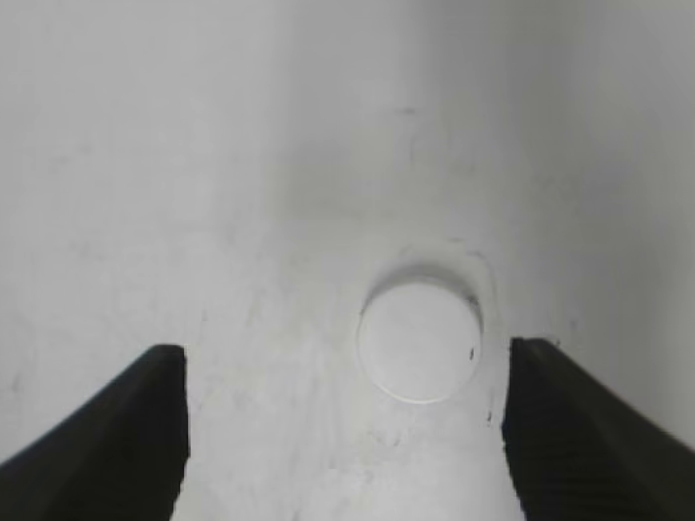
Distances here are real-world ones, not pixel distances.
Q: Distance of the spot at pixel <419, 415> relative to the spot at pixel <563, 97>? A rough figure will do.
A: 11 cm
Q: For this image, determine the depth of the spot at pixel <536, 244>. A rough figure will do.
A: 20 cm
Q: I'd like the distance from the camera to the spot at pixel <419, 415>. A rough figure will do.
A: 22 cm
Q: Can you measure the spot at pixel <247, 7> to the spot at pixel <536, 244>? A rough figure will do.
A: 12 cm
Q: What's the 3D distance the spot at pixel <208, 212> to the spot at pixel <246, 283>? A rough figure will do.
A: 3 cm
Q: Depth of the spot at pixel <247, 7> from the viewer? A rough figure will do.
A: 21 cm
